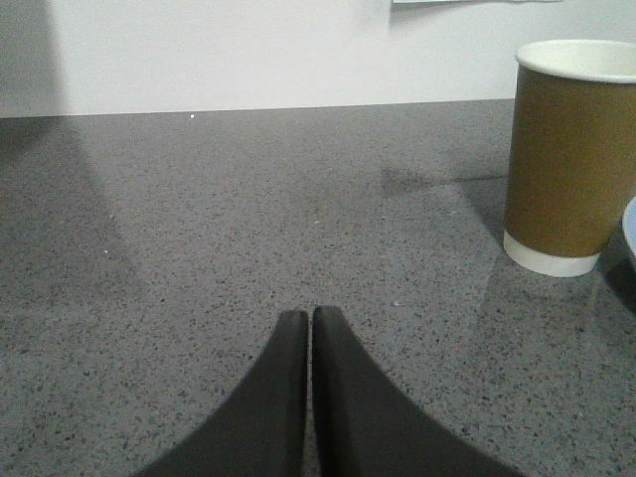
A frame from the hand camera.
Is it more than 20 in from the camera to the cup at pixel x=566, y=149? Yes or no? no
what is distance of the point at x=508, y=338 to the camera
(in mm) 256 mm
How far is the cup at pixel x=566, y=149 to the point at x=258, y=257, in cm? 19.0 cm
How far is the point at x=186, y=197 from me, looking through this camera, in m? 0.405 m
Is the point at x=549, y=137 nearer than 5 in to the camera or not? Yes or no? no
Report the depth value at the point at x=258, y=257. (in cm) 32.2 cm
